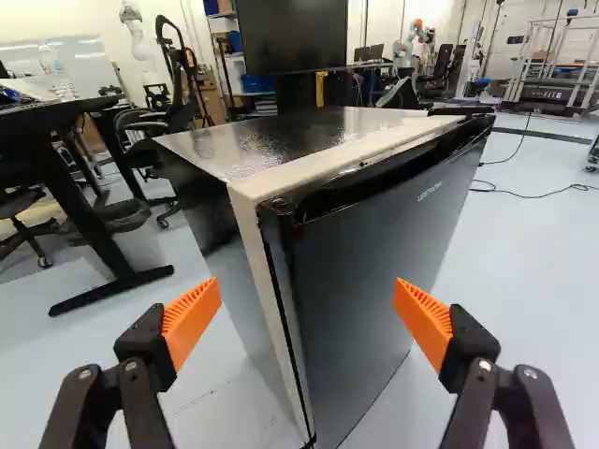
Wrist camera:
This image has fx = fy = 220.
Query: What's the distance from my viewpoint to the surface at <404, 209>?
Result: 26.8 cm
Query: From where this photo was taken, how far away is the dark door at <373, 253>?
Result: 26.2 cm
Query: What is the distance between the camera and the surface at <81, 333>?
Result: 98.4 cm
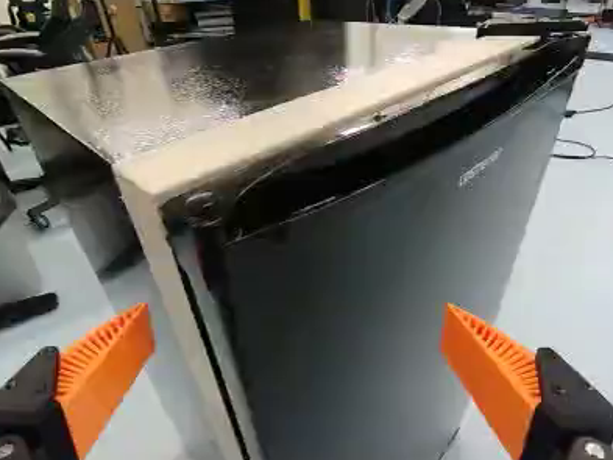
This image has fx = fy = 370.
Query: What's the distance from my viewpoint to the surface at <315, 120>?
Result: 21.1 cm
Query: From where this photo was taken, how far away is the door at <378, 311>?
Result: 26.5 cm
Query: What is the distance between the camera and the surface at <234, 49>?
Result: 43.5 cm
